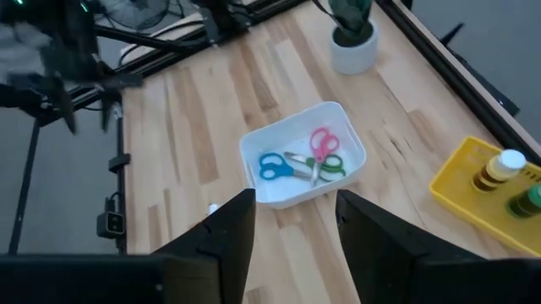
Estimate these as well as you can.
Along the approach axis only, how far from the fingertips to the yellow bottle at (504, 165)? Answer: 23.1 cm more.
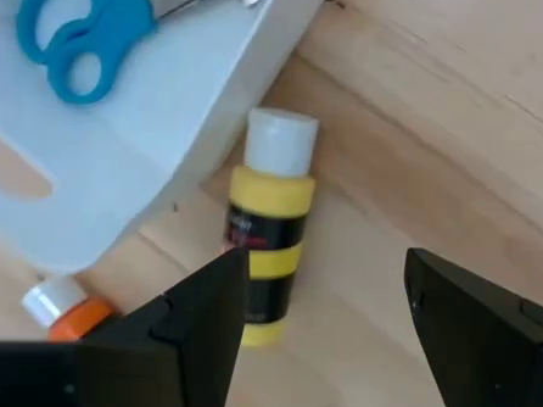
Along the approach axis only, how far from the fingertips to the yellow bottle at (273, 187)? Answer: 4.3 cm more.
